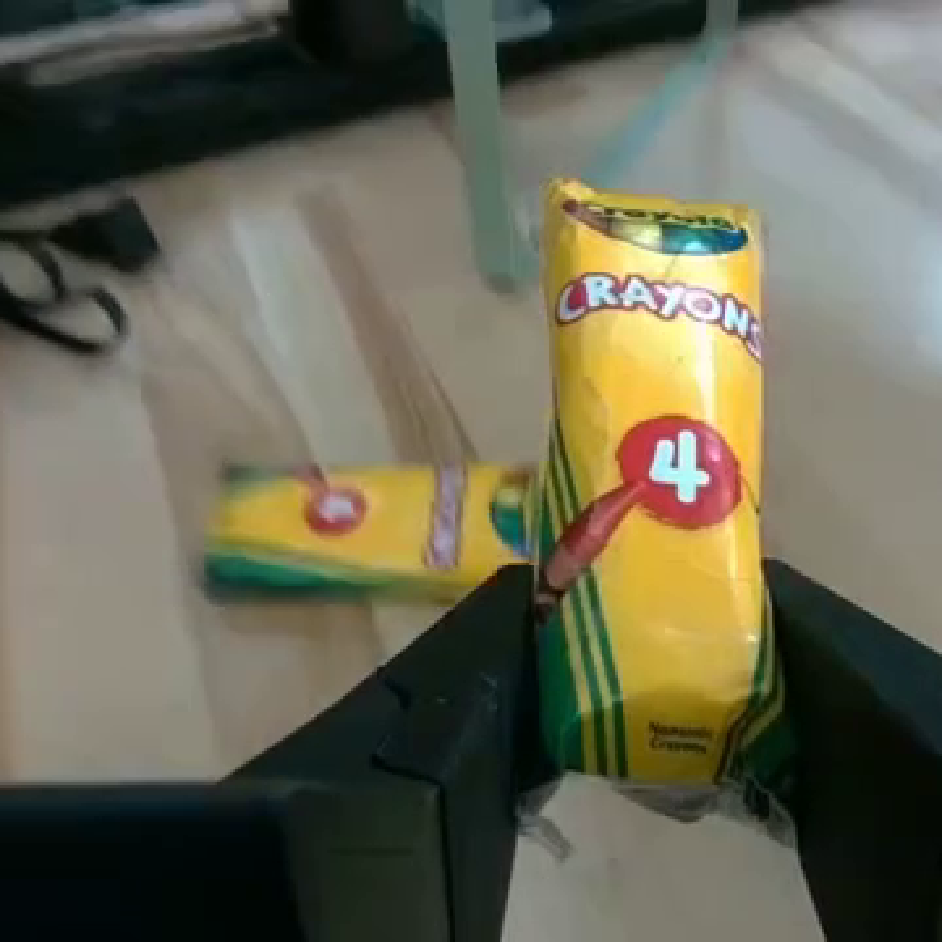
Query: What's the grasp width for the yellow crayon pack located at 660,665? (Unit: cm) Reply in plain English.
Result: The span of the yellow crayon pack located at 660,665 from edge to edge is 2.6 cm.
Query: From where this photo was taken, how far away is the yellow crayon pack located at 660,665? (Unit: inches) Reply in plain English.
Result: The yellow crayon pack located at 660,665 appears at a camera distance of 3.4 in.
